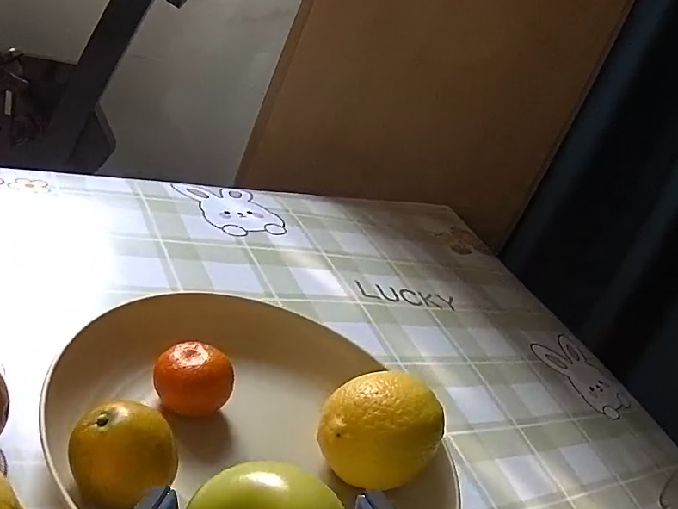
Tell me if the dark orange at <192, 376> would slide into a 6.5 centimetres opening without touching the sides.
Yes
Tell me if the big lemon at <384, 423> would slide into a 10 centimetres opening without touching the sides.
Yes
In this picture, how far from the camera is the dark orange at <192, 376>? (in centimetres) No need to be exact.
The depth is 29 centimetres.
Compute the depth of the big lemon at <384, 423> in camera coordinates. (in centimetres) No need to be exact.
27 centimetres from the camera.
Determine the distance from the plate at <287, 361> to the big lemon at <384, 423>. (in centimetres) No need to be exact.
roughly 9 centimetres
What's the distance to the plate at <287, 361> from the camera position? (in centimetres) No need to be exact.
The plate at <287, 361> sits about 35 centimetres away.
